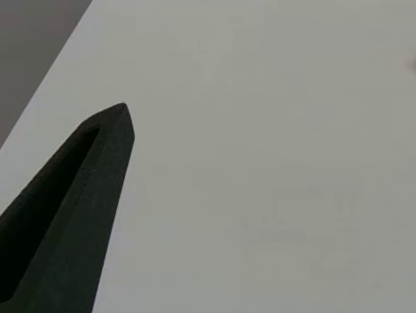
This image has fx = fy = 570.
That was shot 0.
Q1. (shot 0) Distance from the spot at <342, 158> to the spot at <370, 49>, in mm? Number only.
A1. 154

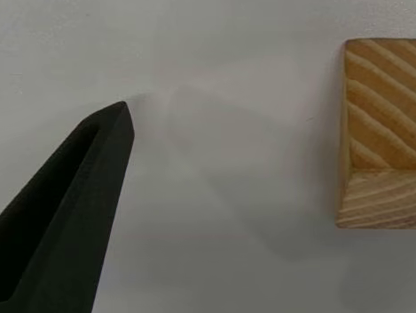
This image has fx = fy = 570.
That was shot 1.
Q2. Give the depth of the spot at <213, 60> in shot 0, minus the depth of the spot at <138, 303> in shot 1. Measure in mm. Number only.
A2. 384

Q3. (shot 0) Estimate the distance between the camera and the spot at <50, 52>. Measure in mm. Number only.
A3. 864

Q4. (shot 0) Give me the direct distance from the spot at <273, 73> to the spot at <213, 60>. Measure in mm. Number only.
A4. 63

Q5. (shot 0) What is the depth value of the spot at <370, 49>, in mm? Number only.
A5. 519

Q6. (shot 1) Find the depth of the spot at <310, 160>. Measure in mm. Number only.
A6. 141

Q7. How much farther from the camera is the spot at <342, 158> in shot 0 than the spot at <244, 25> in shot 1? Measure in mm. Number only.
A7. 283

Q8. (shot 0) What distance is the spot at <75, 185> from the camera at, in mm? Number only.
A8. 97

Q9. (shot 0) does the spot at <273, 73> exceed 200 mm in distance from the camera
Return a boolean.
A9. True

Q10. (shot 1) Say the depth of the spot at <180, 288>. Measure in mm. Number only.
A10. 155

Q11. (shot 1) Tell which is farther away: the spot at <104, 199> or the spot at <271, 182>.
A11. spot at <271, 182>

